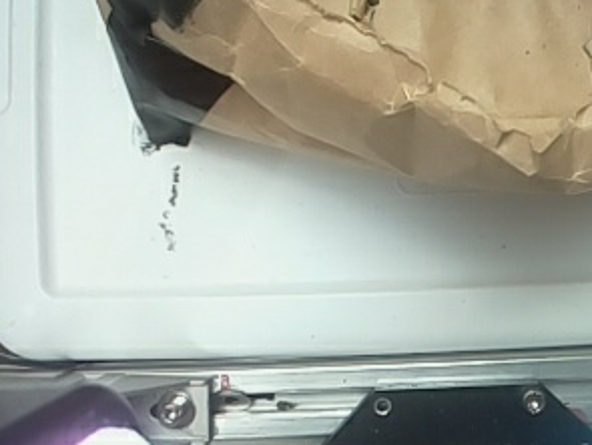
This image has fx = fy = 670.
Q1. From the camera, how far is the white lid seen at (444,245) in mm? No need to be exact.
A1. around 273 millimetres

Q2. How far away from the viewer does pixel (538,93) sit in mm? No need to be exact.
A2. around 272 millimetres

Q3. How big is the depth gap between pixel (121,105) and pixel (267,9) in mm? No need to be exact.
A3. around 137 millimetres

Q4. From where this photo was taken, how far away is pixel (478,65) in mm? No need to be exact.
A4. around 276 millimetres

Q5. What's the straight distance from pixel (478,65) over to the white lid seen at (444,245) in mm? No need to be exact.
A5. around 79 millimetres

